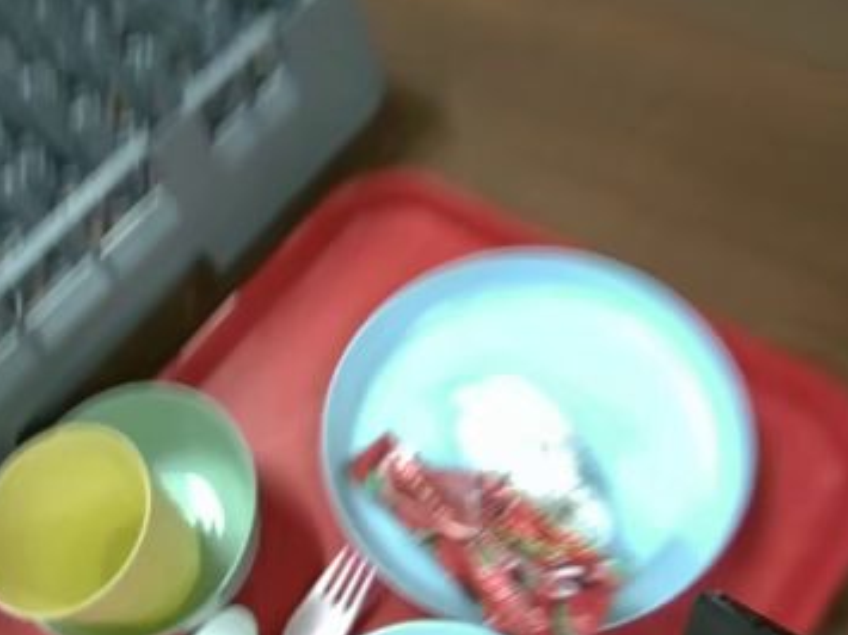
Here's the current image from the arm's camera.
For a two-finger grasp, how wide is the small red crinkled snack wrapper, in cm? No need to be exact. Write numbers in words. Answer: four centimetres
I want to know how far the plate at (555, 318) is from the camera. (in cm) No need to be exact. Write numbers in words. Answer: thirty-nine centimetres
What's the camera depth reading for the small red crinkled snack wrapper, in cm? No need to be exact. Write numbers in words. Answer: thirty centimetres
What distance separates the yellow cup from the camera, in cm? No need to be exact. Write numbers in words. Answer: thirty-four centimetres
